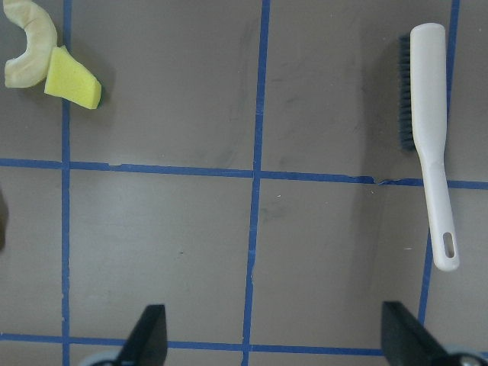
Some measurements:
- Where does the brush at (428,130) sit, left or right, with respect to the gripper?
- Right, that's it.
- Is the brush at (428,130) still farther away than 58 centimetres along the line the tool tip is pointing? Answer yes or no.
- no
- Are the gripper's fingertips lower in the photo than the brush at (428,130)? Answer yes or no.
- Yes.
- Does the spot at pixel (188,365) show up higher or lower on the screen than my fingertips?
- The spot at pixel (188,365) is lower in the photo.
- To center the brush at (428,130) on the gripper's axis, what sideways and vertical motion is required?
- Shift 19.4 centimetres to the right and 9.5 centimetres up.
